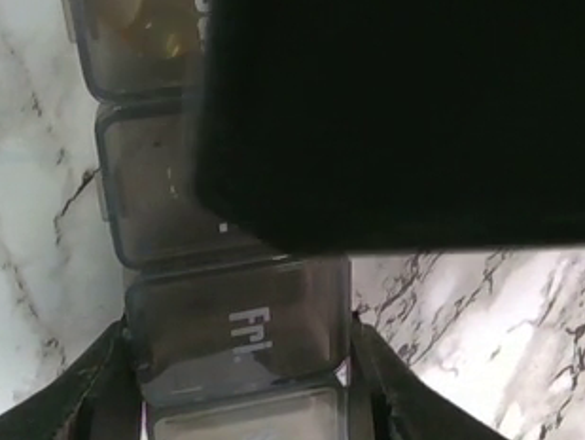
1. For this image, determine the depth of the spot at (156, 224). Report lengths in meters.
0.117 m.
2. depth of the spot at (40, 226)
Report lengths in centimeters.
13.9 cm.
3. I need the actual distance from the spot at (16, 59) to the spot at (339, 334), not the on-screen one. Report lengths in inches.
2.9 in.
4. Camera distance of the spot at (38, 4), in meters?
0.122 m.
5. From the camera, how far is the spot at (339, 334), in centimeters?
13.6 cm.
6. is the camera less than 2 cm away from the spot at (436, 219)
No.
